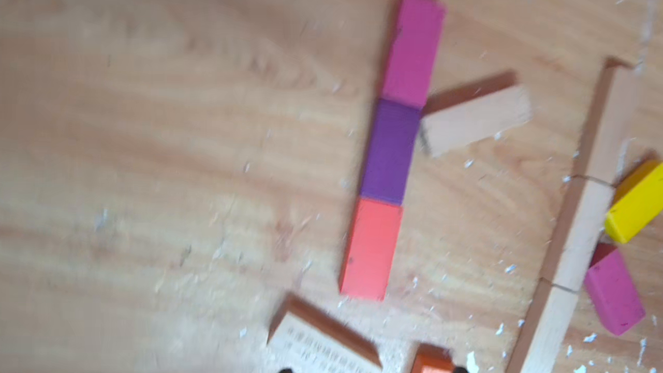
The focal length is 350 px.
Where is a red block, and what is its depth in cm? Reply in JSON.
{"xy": [372, 249], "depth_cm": 22.3}
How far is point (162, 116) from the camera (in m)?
0.21
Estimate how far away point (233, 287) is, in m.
0.22
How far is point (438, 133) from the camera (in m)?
0.22
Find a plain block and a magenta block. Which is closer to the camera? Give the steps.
Plain block: pixel (475, 119), depth ≈ 22.7 cm
Magenta block: pixel (613, 292), depth ≈ 25.9 cm
Compare the depths: 22.7 < 25.9
Closer: plain block
